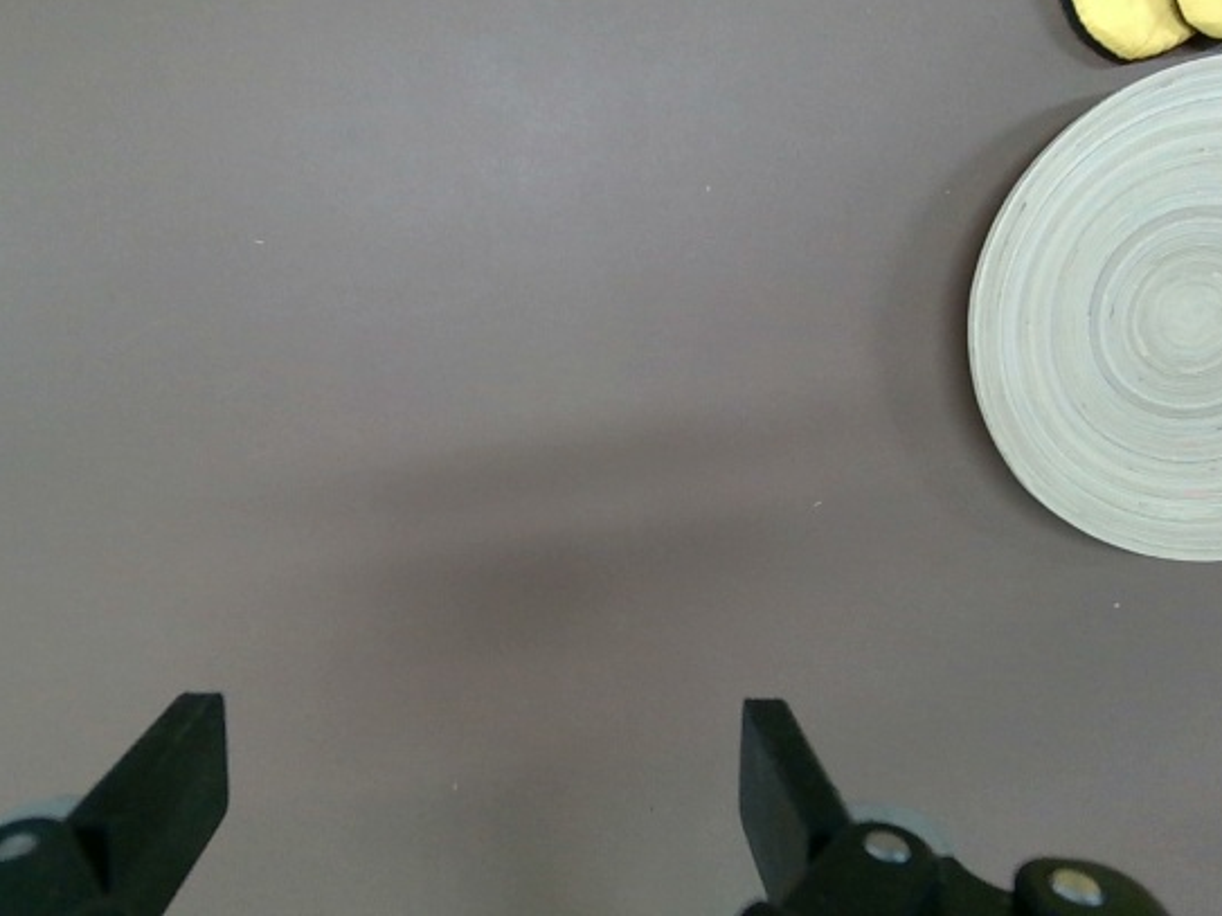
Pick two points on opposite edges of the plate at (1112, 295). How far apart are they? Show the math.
True size: about 26.9 cm
Edges: (1111, 97), (1111, 543)
Apparent size = 543 - 97 = 446 px
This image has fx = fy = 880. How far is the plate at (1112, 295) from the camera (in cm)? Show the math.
Depth = focal length * true size / apparent size = 880 * 26.9 / 446 = 53.1 cm
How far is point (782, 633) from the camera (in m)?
0.575
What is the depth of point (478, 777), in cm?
59.6
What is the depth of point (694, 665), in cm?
58.0
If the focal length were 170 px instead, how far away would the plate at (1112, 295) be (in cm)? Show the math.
Depth = focal length * true size / apparent size = 170 * 26.9 / 446 = 10.3 cm
